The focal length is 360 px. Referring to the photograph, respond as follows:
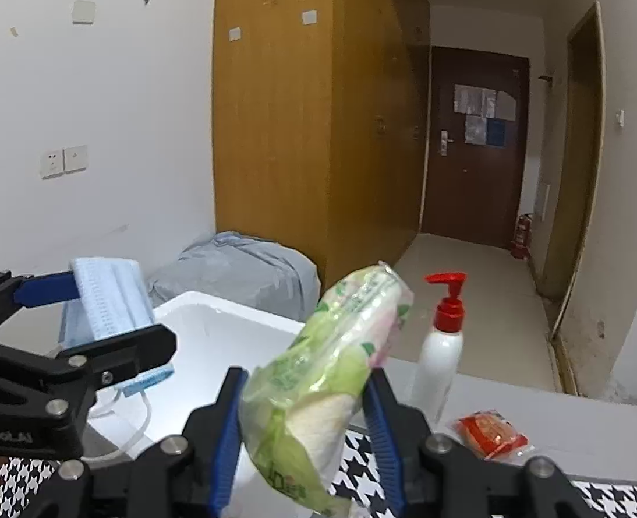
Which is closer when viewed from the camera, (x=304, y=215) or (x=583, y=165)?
(x=304, y=215)

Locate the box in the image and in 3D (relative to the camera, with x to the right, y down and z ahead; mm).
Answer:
(212, 314), at (-97, 50, 313)

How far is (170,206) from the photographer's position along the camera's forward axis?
139.2cm

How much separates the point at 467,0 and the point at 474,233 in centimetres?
249.7

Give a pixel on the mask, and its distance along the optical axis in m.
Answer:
(107,305), 0.189 m

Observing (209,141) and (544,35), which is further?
(544,35)

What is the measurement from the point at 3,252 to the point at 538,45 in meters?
4.229

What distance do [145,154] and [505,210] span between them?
333.4 cm

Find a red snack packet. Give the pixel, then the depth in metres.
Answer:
(491,433), 0.328 metres

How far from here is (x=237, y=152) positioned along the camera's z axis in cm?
151.3

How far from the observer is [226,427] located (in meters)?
0.082

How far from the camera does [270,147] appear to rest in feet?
4.713

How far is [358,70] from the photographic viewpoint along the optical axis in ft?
4.784

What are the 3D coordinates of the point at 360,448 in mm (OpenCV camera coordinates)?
(47, 203, 344)

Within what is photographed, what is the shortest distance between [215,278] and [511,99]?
10.808ft

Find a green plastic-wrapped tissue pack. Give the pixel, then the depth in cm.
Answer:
(334, 372), 9.7 cm

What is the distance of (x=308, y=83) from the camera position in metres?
1.276

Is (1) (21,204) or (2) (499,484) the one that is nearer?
(2) (499,484)

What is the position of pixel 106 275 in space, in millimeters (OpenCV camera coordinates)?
(-135, 9, 200)

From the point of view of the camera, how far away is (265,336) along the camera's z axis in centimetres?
29.3

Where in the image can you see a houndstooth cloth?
(625, 500)

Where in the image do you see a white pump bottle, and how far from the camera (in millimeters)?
(442, 355), 298 millimeters

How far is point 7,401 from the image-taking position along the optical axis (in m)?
0.074
